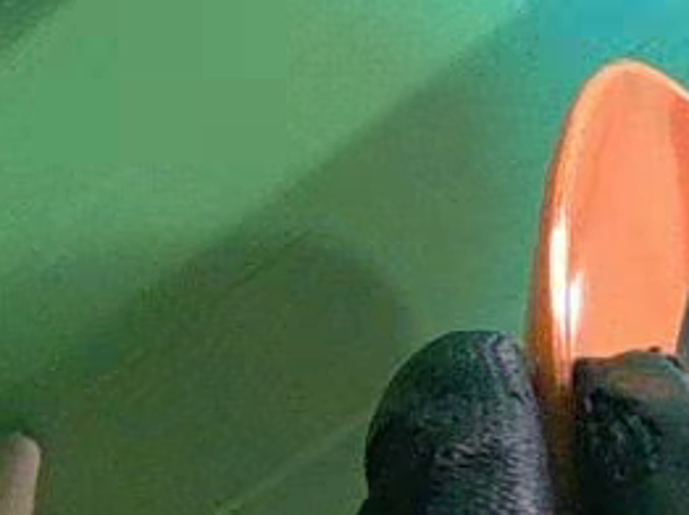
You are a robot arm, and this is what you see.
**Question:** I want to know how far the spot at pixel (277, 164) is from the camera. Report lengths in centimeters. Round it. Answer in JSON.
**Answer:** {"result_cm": 34}

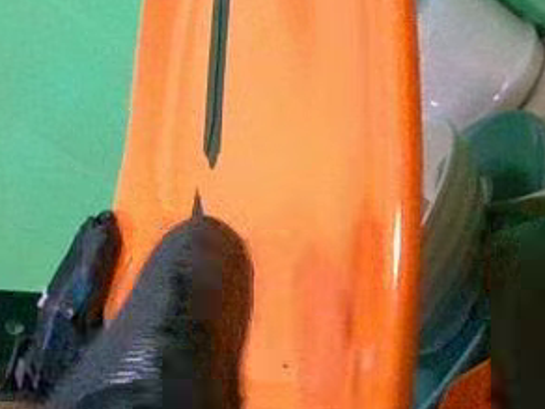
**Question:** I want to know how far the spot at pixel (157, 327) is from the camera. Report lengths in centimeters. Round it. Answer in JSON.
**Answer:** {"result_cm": 7}

